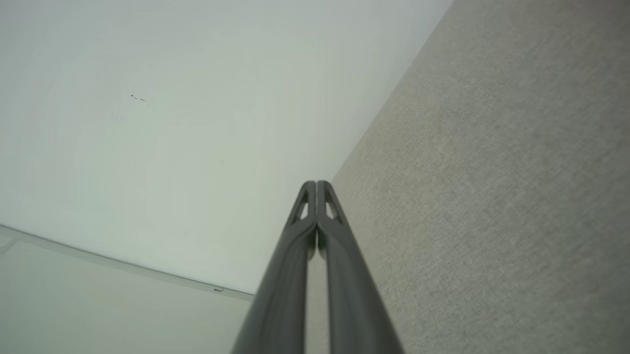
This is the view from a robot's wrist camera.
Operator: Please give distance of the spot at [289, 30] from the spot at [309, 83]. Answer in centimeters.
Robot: around 12.1 centimetres
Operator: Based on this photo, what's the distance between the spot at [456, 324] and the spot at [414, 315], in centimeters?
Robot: around 3.6 centimetres
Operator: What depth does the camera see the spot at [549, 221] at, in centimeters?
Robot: around 13.6 centimetres
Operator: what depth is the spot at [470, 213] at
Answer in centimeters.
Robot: around 18.2 centimetres
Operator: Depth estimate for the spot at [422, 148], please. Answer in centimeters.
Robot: around 25.8 centimetres
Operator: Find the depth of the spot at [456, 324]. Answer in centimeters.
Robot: around 16.3 centimetres
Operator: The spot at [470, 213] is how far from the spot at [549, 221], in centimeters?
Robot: around 5.0 centimetres
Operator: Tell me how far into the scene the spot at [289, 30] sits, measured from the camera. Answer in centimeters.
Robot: around 52.3 centimetres
